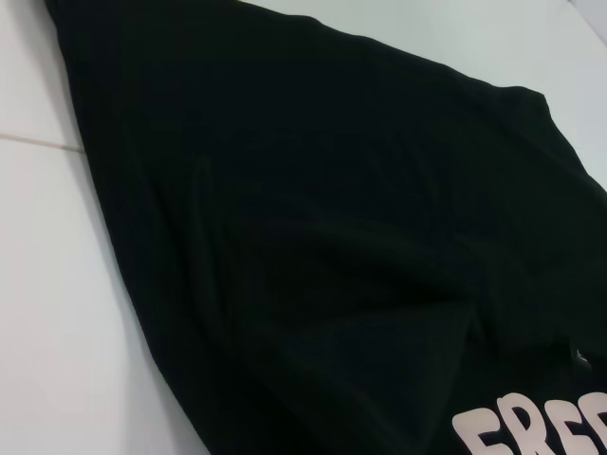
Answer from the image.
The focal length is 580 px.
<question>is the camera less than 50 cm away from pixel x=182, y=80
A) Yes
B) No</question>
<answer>A</answer>
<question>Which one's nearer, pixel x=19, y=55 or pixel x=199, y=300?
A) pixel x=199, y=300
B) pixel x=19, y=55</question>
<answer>A</answer>
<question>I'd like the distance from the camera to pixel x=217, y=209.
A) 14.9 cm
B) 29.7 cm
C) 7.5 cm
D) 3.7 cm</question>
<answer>B</answer>
